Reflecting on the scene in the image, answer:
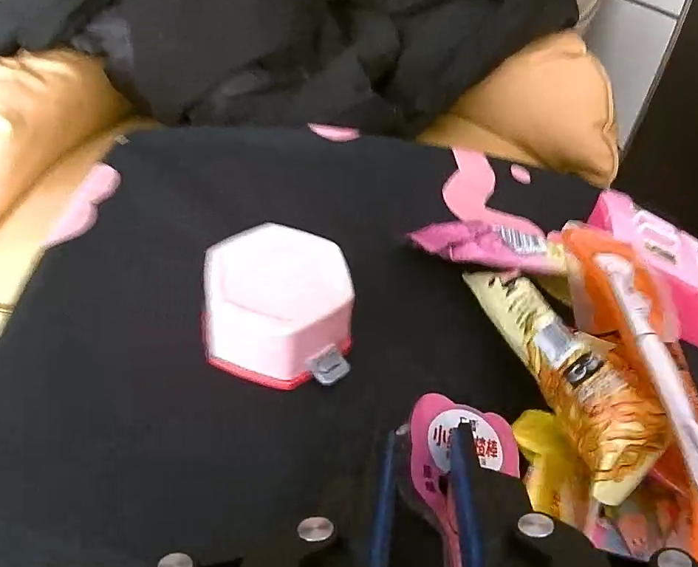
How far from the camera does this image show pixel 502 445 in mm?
125

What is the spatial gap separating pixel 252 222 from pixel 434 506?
19.5 cm

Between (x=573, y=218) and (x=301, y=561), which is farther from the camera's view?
(x=573, y=218)

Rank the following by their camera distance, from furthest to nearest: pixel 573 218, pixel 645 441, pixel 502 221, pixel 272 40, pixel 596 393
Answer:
pixel 272 40, pixel 573 218, pixel 502 221, pixel 596 393, pixel 645 441

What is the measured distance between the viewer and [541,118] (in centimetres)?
41.1

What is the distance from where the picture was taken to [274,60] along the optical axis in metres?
0.396

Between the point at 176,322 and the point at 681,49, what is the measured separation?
852 millimetres

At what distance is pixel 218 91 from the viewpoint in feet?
1.268

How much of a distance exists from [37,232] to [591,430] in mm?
406

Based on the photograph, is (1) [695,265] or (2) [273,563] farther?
(1) [695,265]

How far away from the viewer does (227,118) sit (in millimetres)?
391

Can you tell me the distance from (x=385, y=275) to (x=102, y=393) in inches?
6.08

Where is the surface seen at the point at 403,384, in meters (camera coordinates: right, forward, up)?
(0.024, 0.196, -0.044)

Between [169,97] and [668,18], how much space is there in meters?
2.260

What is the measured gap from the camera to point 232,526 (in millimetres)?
140

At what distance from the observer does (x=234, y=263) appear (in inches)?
7.32

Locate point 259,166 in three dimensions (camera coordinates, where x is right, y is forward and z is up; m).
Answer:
(-0.062, 0.301, 0.080)

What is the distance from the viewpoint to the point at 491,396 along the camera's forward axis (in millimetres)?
197

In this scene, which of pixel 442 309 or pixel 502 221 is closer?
pixel 442 309

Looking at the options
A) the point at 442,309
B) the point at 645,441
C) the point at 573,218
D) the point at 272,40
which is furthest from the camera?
the point at 272,40

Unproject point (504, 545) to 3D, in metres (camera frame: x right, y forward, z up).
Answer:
(0.027, 0.067, -0.046)

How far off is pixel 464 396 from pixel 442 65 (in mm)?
366

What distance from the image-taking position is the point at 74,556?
118mm
